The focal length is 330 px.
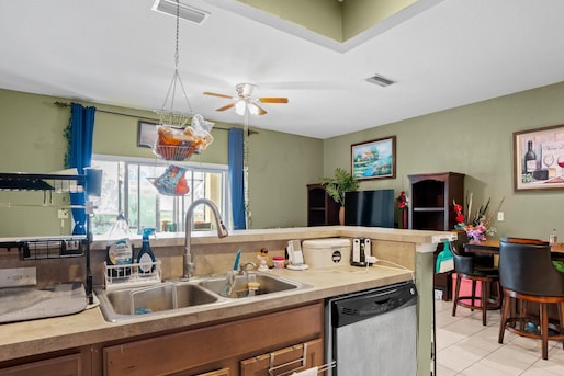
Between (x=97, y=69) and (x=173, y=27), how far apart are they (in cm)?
135

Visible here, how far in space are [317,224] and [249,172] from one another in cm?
172

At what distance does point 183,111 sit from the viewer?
5.08 meters

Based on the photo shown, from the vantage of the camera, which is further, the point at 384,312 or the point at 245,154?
the point at 245,154

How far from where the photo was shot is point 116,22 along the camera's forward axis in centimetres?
261

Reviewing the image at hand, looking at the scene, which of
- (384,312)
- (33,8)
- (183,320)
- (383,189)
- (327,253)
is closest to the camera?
(183,320)

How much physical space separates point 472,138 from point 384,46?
7.75 ft

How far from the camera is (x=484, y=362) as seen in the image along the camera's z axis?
2602 mm

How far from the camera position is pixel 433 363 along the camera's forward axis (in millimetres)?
1983

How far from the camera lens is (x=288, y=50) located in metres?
3.01

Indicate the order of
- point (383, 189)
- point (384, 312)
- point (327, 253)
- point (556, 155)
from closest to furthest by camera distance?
point (384, 312), point (327, 253), point (556, 155), point (383, 189)

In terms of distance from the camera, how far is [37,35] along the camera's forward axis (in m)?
2.82

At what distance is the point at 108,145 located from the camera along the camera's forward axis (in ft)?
15.5

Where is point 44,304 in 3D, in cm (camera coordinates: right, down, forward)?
(-84, 41, 117)

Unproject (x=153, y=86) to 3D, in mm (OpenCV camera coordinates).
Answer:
(-1512, -1192, 3994)

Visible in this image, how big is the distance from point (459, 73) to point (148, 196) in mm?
4354

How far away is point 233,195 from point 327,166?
2.18 m

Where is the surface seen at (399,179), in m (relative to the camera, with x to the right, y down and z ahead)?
(1.91, -0.14, 5.37)

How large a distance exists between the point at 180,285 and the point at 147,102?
12.2ft

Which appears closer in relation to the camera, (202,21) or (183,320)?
(183,320)

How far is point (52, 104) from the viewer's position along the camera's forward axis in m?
4.40

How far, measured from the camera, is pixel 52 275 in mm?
1432

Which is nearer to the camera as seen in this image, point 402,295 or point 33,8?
point 402,295
